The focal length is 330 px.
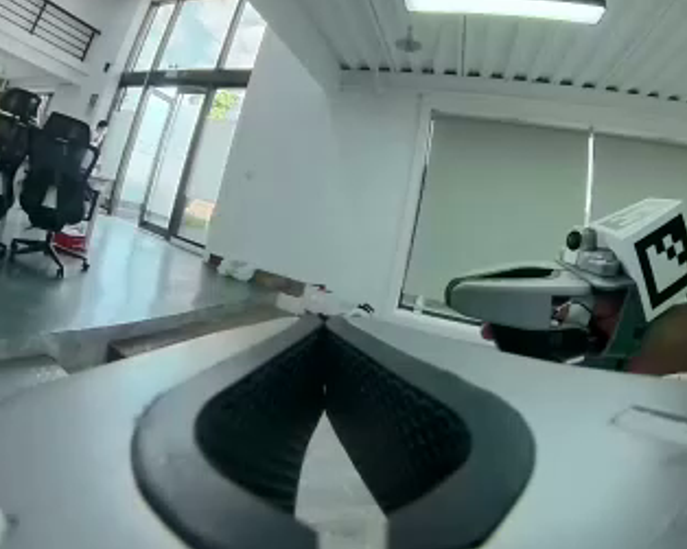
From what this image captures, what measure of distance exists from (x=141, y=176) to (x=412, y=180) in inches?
174.20

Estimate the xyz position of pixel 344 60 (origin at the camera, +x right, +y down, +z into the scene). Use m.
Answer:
(0.034, -2.273, 3.032)

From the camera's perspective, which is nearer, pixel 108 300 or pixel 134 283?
pixel 108 300

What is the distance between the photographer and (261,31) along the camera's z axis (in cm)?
393.5

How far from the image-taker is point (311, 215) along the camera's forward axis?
3.643 metres

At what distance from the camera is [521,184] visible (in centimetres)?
311.7

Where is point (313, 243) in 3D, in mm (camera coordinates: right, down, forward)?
(-323, -327, 3661)

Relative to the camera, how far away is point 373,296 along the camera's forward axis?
3536 millimetres

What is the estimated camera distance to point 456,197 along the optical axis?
331.2 centimetres

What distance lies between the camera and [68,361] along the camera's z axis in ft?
4.957

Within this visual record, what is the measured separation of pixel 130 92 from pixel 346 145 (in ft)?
15.556

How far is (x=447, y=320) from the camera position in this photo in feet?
11.097

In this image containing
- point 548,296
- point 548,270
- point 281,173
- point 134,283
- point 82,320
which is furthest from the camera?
point 281,173

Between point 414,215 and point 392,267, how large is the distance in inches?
22.90

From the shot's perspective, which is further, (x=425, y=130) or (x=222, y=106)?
(x=222, y=106)

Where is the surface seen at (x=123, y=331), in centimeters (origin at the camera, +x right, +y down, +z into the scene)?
(-128.2, 41.3, 182.8)

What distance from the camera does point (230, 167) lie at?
3.906 m

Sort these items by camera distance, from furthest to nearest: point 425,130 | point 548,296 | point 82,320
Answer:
point 425,130, point 82,320, point 548,296

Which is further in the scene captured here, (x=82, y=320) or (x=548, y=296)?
(x=82, y=320)

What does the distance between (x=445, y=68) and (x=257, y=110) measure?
237.3 cm

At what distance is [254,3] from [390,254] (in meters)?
2.663

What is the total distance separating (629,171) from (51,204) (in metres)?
5.138

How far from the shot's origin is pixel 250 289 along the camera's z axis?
3455mm
